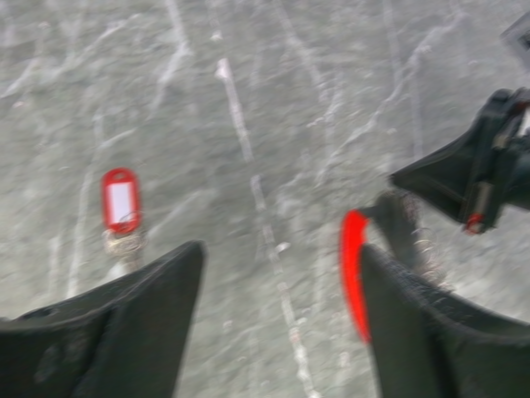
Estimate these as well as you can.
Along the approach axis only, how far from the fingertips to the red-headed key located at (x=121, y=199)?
85mm in the pointing direction.

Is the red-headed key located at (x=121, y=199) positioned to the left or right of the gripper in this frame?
Left, as far as I can tell.

